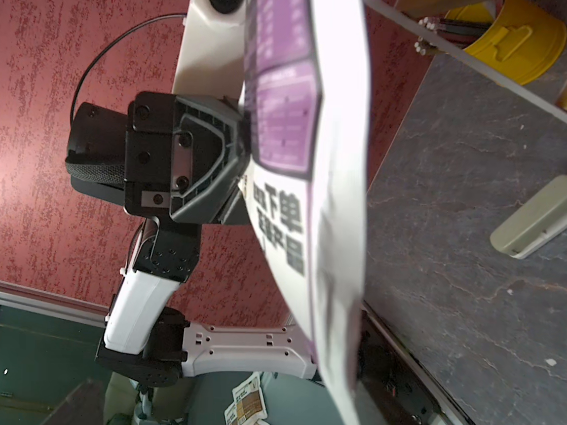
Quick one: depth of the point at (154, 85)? 0.626m
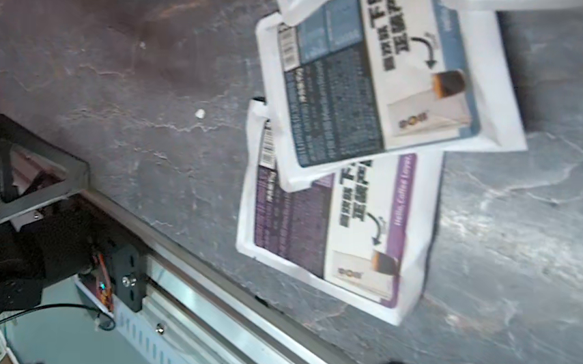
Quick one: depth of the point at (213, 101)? 0.321m
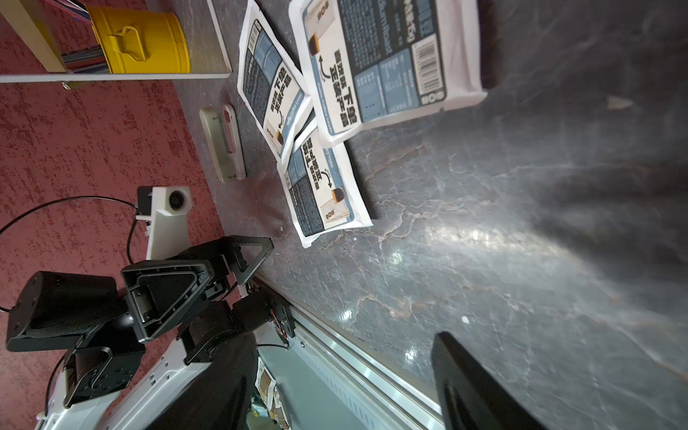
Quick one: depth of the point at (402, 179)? 0.160m
